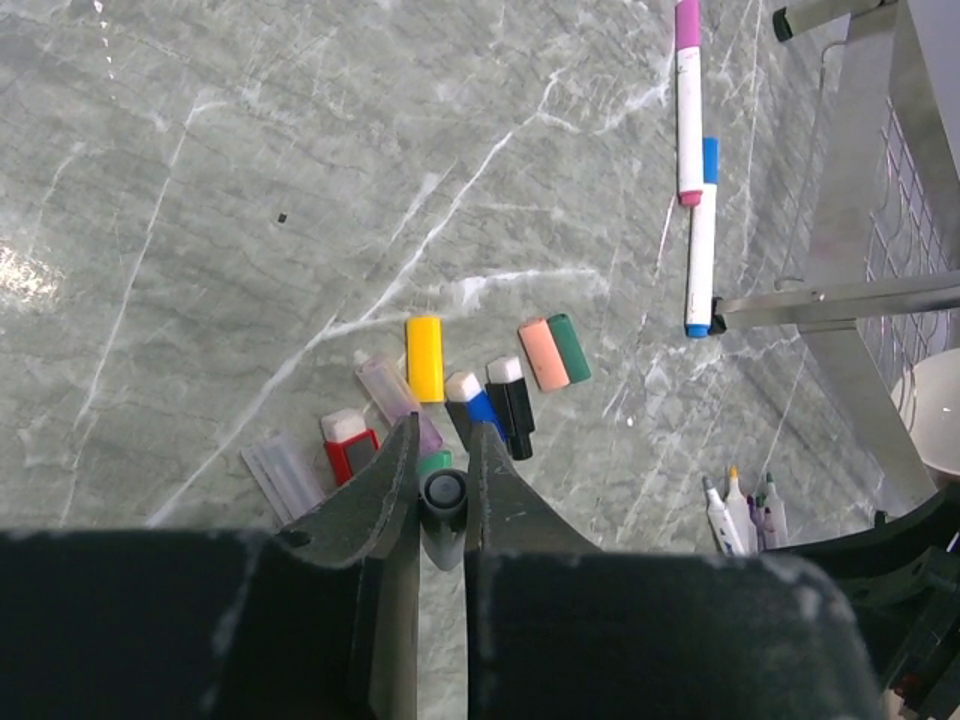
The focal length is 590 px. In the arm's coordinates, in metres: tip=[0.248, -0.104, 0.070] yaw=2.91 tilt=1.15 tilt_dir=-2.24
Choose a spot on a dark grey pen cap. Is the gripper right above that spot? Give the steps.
Dark grey pen cap: at (443, 500)
Where the gripper would land: (348, 428)
Gap right in the image ~ -0.023 m (measured in the arm's xy plane; from this camera angle, the point appears right of the landing spot)
Gap up in the image ~ -0.013 m
Image right, in the arm's axes = (cos(yaw), sin(yaw)) = (cos(2.91), sin(2.91)) = (-0.973, 0.230)
Image up, in the arm's axes = (-sin(yaw), cos(yaw)) = (-0.230, -0.973)
Move = gap right * image right + gap up * image up = -0.023 * (-0.973, 0.230) + (-0.013) * (-0.230, -0.973) = (0.025, 0.007) m
Goal = tip + move = (0.248, -0.104) + (0.025, 0.007) = (0.273, -0.097) m
Length of the move = sqrt(0.025**2 + 0.007**2) = 0.026 m
Lined up (within 0.02 m)? 0.026 >= 0.02, so no
